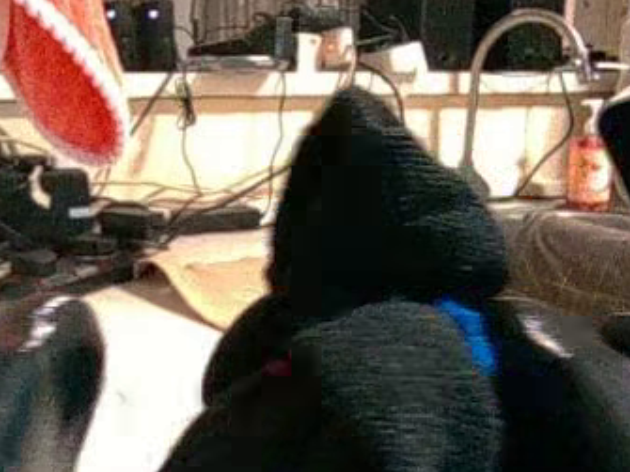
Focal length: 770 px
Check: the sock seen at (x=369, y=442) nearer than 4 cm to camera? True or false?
False.

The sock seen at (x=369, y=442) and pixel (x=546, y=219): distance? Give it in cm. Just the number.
67.3

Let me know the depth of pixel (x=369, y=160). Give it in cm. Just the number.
10.1

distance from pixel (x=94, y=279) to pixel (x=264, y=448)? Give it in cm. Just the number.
78.3

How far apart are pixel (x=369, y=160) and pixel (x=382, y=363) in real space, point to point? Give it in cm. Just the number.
3.1

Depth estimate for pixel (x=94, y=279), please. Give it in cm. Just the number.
82.7

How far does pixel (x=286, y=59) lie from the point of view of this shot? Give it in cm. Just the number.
116.5

